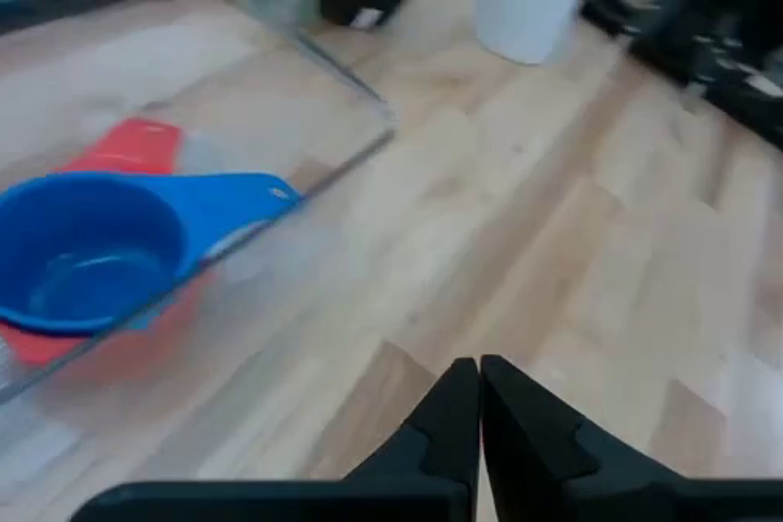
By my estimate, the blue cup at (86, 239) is 247 mm from the camera.
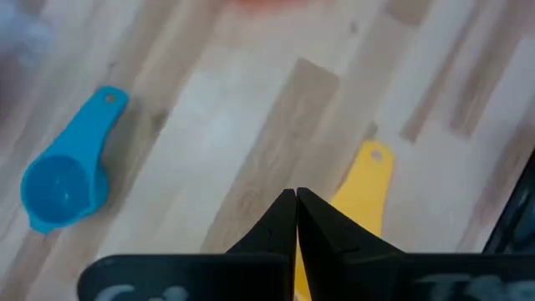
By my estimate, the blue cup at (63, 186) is 259 mm from the camera.
